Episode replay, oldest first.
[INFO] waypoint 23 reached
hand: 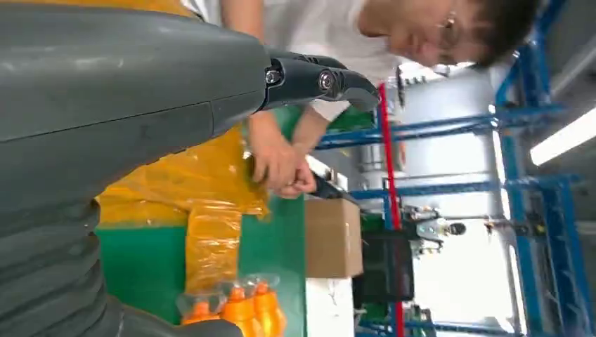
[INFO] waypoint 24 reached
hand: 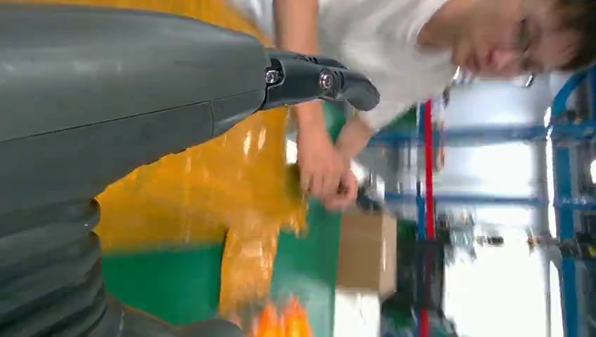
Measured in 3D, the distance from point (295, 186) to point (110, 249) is 32.1 cm.
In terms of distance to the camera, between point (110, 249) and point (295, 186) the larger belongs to point (295, 186).
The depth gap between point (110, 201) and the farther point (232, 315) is 13.4 cm.
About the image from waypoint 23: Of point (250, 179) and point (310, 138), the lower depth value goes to point (250, 179).
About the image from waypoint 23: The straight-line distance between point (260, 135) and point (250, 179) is 8.2 cm.
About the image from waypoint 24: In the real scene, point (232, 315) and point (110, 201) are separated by 22.5 cm, point to point.
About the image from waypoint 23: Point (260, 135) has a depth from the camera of 53.6 cm.
